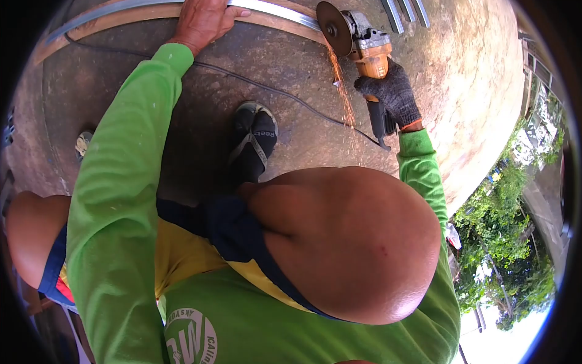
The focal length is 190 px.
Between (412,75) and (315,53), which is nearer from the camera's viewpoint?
(315,53)

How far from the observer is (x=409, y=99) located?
0.244 m

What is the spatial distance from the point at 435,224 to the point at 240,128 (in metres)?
0.347

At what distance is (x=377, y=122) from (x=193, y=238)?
406 mm

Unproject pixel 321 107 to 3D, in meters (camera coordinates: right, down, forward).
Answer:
(0.071, -0.173, 0.413)

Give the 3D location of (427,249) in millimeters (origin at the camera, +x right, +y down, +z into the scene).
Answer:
(83, 40, 87)

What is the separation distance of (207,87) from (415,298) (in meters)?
0.406

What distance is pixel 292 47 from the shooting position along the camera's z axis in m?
0.294

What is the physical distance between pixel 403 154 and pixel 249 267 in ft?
1.022

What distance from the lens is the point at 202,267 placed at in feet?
0.836

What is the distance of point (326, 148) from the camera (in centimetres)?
51.1

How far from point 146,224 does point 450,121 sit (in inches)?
40.50

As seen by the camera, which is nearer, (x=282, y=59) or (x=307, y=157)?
(x=282, y=59)

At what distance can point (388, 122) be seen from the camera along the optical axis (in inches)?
12.60

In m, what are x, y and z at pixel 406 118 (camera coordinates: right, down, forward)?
(0.191, -0.106, 0.257)

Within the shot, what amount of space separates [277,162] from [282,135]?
84 millimetres

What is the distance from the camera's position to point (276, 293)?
138 millimetres

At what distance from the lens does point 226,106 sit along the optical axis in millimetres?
342

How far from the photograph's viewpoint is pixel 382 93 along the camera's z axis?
249mm

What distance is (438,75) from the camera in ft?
1.323
